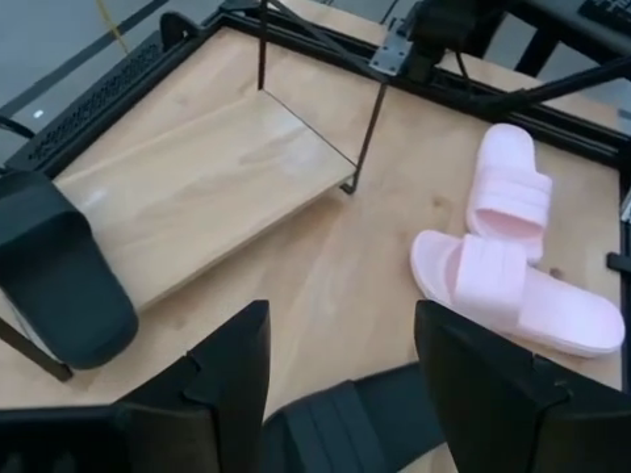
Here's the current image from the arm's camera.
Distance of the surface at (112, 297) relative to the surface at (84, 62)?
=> About 79.4 inches apart.
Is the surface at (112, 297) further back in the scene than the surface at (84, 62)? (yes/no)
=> no
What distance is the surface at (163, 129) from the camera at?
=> I'd estimate 24.0 inches.
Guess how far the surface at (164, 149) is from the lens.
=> Roughly 20.9 inches.
